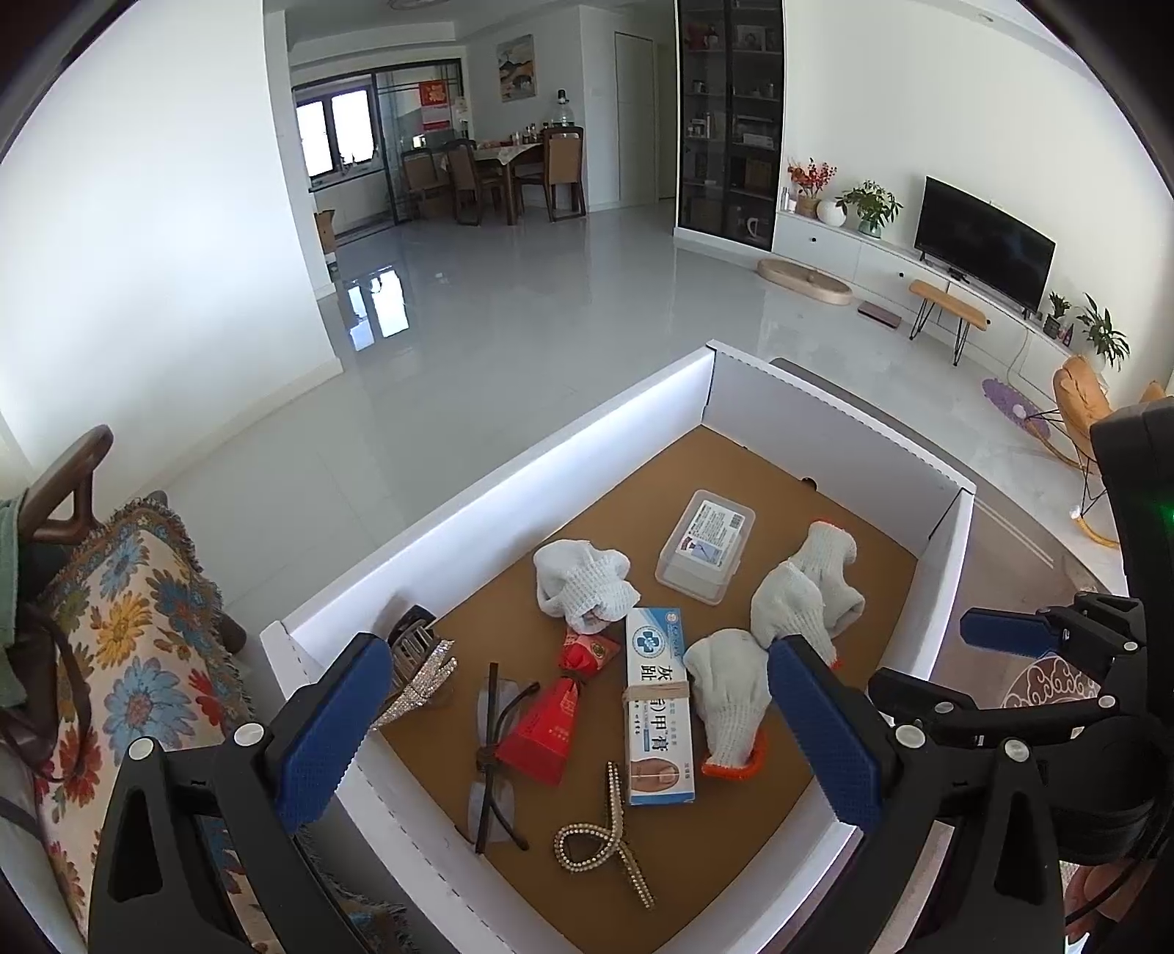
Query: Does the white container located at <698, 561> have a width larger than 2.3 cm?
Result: yes
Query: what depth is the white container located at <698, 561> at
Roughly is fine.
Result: approximately 31 cm
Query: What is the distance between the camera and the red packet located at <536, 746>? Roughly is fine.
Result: approximately 23 cm
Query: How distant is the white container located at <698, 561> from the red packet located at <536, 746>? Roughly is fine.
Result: approximately 17 cm
